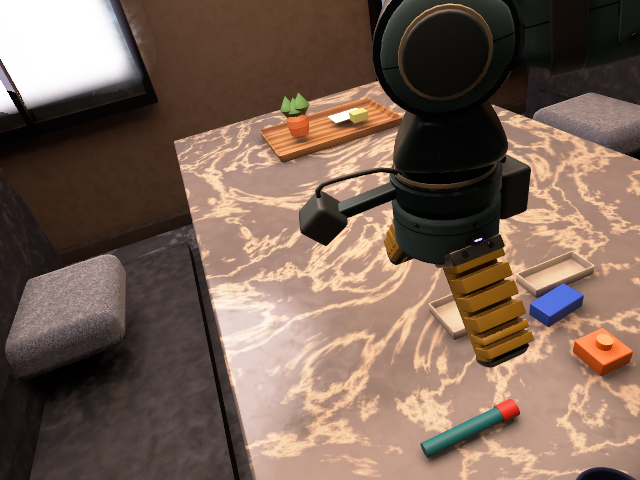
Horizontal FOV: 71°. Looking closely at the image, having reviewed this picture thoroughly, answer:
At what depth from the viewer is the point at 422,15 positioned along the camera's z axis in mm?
204

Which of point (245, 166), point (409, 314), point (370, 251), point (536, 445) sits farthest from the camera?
point (245, 166)

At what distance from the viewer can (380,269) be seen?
40.93 inches

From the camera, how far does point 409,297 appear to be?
948 mm

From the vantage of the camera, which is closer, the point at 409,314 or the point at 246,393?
the point at 246,393

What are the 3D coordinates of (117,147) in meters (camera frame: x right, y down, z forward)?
(-1.158, -0.529, 2.562)

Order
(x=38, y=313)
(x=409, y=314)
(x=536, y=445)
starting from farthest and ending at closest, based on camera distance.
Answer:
1. (x=38, y=313)
2. (x=409, y=314)
3. (x=536, y=445)

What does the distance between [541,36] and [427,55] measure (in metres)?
0.053

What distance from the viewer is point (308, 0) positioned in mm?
2522

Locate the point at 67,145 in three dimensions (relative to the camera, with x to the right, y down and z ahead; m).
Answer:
(-1.392, -0.521, 2.470)

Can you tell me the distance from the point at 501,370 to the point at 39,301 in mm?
1399

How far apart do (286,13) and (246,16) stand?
0.748 feet

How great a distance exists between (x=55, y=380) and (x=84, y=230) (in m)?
1.423

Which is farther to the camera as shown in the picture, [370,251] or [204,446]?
[204,446]

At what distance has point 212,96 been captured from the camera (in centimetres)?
260.0

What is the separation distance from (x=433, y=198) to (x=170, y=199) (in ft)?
9.044

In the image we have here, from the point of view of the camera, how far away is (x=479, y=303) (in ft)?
0.921

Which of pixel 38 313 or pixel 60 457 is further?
pixel 38 313

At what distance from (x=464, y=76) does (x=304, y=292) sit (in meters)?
0.837

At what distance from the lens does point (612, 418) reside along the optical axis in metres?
0.665

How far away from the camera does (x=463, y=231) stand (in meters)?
0.273

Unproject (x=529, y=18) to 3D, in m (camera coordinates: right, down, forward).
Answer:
(0.096, -0.102, 0.206)

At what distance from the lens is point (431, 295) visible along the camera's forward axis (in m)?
0.941
